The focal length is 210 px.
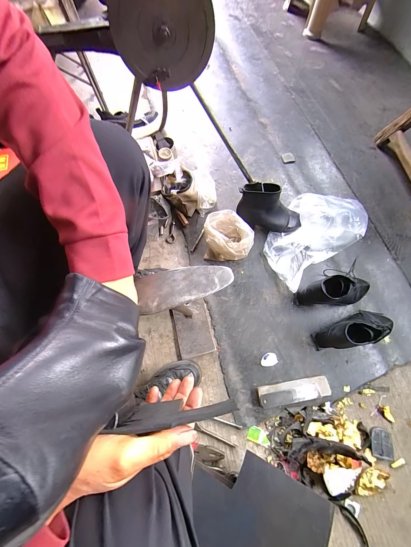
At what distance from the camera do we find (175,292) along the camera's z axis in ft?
0.999

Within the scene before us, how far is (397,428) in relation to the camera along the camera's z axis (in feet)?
1.735

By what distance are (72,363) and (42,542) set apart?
121 millimetres

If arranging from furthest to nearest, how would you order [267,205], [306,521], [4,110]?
[267,205]
[306,521]
[4,110]

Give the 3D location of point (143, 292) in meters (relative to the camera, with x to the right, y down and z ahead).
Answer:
(-0.088, 0.027, 0.307)

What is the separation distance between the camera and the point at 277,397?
1.799 ft

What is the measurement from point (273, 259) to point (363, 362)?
36.3cm

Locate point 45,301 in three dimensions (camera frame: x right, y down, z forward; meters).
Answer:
(-0.228, 0.040, 0.305)

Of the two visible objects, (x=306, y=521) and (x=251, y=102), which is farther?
(x=251, y=102)

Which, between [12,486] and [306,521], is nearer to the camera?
[12,486]

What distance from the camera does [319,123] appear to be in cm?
89.0

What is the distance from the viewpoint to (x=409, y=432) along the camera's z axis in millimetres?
524

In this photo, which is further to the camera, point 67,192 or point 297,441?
point 297,441

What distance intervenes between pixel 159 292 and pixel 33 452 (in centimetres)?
21.0

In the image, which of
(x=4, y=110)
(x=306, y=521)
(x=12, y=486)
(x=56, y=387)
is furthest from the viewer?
(x=306, y=521)

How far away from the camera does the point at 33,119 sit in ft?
0.604

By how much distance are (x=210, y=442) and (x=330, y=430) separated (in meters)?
0.291

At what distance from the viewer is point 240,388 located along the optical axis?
1.885 ft

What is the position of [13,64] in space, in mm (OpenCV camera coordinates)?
(-150, -164, 168)

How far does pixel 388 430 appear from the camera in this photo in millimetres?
526

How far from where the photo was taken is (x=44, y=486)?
10.0 centimetres

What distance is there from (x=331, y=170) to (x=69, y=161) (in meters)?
0.850

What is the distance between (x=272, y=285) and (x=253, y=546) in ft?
1.806
